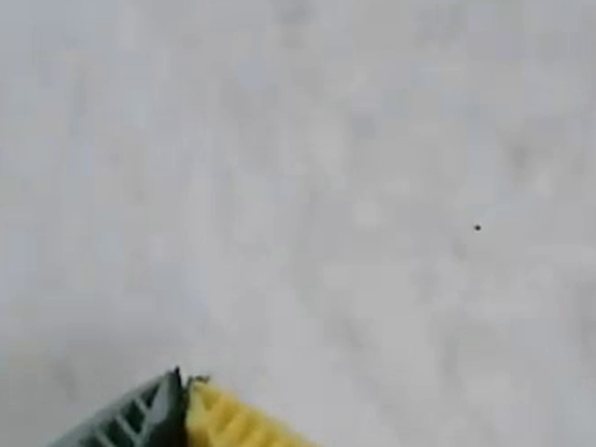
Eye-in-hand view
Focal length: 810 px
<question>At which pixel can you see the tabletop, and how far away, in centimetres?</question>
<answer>(382,101), 14.7 cm</answer>
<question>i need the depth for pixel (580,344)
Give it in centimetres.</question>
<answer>14.1</answer>
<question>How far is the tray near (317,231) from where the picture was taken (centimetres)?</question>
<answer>tray not visible</answer>
